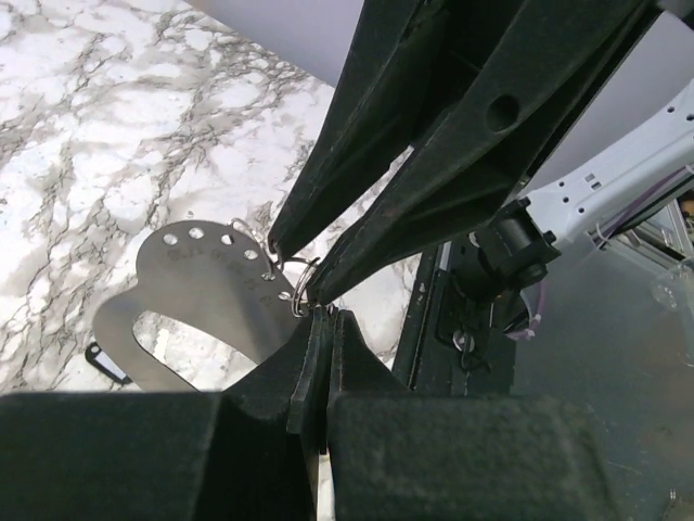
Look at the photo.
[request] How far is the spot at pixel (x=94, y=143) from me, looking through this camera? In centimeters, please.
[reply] 46.9 centimeters
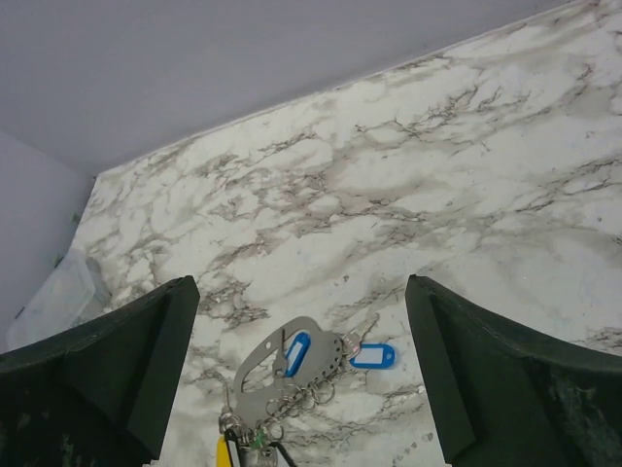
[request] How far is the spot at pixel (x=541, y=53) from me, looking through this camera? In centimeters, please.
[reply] 39.7 centimeters
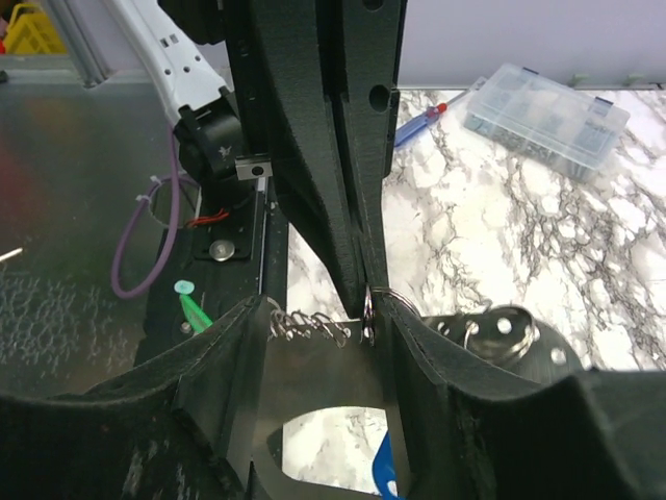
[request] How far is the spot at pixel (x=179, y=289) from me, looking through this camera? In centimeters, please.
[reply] 46.6 centimeters
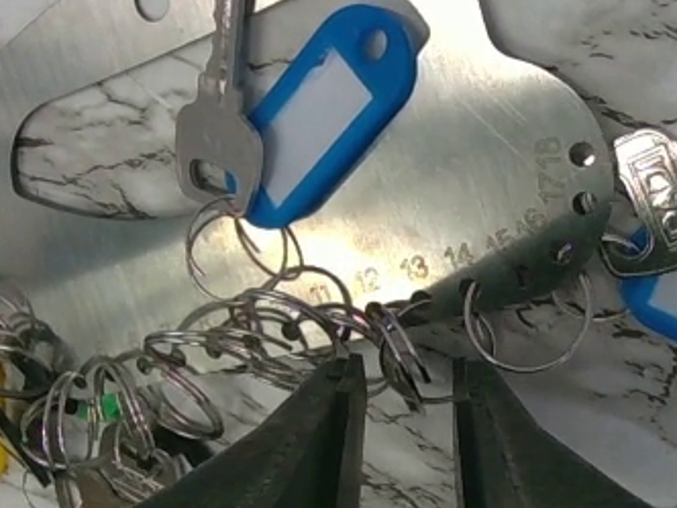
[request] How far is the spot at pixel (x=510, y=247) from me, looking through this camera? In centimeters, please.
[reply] 14.7 centimeters
